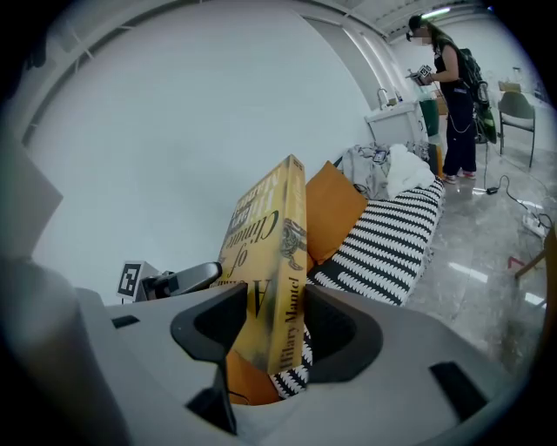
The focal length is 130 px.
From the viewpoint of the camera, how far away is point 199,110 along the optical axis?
0.465m

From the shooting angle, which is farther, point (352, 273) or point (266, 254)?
point (352, 273)

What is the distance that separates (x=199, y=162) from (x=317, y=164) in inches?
26.80

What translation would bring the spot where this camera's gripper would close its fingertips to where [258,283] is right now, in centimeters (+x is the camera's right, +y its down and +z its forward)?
(-1.1, 0.4, 0.4)

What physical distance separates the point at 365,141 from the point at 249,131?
1089 mm

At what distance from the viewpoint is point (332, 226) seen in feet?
2.135

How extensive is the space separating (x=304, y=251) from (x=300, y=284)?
0.030 m

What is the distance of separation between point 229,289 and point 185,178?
626 mm

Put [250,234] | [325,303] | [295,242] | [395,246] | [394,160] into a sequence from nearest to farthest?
[325,303] → [295,242] → [250,234] → [395,246] → [394,160]

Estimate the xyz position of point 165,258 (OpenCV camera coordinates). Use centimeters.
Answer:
(-56.5, 18.8, 51.9)

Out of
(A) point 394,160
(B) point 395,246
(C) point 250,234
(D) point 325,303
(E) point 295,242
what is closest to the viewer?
(D) point 325,303

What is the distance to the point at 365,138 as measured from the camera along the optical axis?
99.0 cm

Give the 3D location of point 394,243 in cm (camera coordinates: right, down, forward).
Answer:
(51.5, 10.2, 46.8)

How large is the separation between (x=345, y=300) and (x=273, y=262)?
2.50 inches

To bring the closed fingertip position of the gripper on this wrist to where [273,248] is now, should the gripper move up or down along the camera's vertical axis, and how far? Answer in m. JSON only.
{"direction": "up", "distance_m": 0.028}

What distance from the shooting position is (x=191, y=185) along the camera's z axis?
52.8 centimetres

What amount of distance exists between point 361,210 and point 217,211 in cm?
80.8

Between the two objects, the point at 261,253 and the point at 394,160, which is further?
the point at 394,160

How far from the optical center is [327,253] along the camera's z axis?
2.105 ft

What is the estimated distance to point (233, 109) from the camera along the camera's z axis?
534mm

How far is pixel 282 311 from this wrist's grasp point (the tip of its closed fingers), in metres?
0.026

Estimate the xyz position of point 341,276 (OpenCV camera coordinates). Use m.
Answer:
(0.279, 0.251, 0.528)

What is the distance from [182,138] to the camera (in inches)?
18.27

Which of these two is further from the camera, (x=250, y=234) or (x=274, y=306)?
(x=250, y=234)

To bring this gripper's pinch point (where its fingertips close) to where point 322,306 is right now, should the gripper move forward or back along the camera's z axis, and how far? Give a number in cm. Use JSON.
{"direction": "back", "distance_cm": 2.9}

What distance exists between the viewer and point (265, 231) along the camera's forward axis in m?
0.133

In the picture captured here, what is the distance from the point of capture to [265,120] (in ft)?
2.025
